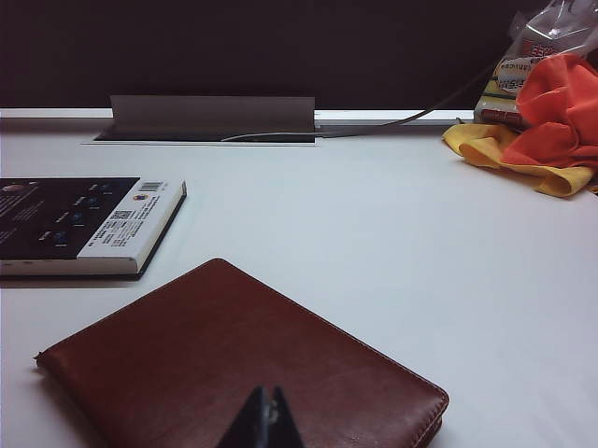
### If the camera pans steadily, which direction, right or left, keeps the black book located at (79, 218) in view the longest?
(A) left (B) right
A

### Does moving the black book located at (79, 218) to the image centre require decreasing its x-coordinate?
(A) no (B) yes
A

### If a radar at the camera scanned the scene, which of the red book located at (233, 355) or the black book located at (79, 218) would give the shorter echo delay?
(A) the black book (B) the red book
B

### When laying out callouts, which side of the red book located at (233, 355), left or right, is nearer the gripper?
(A) left (B) right
B

